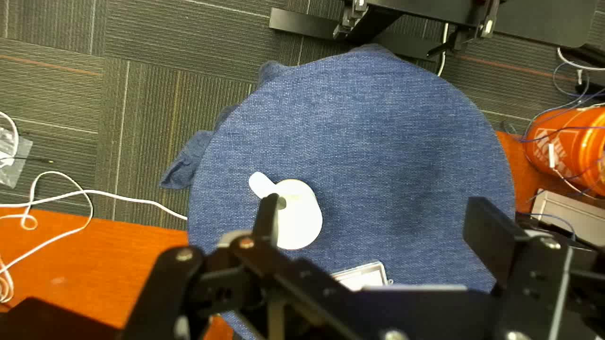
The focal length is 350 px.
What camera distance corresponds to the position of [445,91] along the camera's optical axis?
0.601 metres

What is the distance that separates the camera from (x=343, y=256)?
64.0 centimetres

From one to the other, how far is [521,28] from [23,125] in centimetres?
157.5

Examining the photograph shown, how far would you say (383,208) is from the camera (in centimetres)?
63.1

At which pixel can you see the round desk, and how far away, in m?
(377,118), 0.603 m

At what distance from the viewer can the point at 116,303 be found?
1.376 meters

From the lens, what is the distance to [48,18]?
1.164 meters

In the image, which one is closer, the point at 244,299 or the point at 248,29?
the point at 244,299

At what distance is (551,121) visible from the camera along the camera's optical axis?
4.273 feet

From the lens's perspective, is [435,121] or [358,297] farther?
[435,121]

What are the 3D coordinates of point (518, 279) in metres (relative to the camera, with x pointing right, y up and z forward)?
(0.055, -0.028, 0.090)

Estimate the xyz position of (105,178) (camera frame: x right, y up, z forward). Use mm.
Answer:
(-733, -27, 1273)

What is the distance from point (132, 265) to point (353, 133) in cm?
114.6

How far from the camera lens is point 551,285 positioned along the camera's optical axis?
0.289 feet

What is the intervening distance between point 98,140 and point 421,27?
4.066 feet

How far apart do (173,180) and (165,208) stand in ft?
0.458

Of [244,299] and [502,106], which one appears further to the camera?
[502,106]

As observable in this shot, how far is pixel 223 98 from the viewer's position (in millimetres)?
1251
